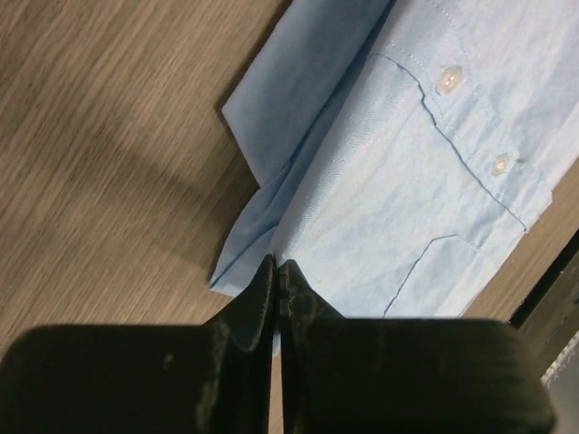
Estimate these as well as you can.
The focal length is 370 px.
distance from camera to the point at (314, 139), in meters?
0.193m
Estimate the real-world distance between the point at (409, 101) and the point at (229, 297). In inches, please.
5.9in
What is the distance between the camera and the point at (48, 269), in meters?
0.177m
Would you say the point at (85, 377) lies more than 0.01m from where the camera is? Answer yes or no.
yes
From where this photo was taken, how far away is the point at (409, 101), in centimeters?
17.3cm
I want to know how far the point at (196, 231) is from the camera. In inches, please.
7.9in
